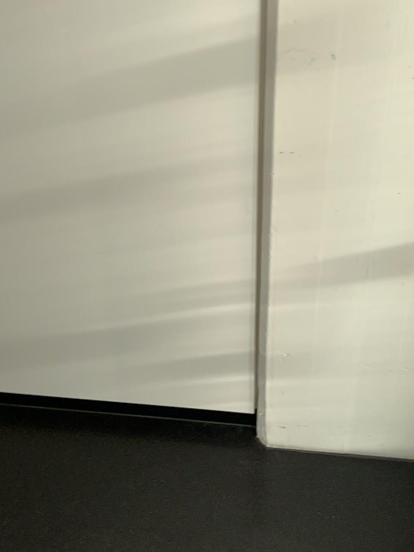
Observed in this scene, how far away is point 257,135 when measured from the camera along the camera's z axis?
54.1 inches

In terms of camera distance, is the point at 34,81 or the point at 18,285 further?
the point at 18,285

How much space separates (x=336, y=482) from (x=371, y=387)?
0.90ft

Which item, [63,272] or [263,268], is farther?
[63,272]

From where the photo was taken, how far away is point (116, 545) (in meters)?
1.60

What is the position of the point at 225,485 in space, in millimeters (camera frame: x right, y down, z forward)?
(47, 531, 1732)

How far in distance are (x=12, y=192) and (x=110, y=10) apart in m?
0.49

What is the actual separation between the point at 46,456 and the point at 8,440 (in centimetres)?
13

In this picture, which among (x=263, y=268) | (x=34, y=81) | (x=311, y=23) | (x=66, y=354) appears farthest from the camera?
(x=66, y=354)

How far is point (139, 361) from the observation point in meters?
1.79

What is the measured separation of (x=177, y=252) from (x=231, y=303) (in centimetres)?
19

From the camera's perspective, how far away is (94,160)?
57.6 inches

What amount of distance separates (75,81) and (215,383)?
0.85 meters

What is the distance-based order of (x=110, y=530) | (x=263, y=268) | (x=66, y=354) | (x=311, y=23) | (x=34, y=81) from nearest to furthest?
(x=311, y=23)
(x=34, y=81)
(x=263, y=268)
(x=110, y=530)
(x=66, y=354)

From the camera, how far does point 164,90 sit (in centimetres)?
135

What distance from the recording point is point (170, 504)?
1691mm

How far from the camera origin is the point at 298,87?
125cm

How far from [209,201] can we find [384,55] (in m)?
0.49

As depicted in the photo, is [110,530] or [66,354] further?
[66,354]

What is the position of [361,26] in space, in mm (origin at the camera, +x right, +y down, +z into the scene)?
(274, -439, 1172)

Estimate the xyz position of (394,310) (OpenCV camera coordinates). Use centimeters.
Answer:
(42, 8, 151)

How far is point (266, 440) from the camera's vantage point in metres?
1.81

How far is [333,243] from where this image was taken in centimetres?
143
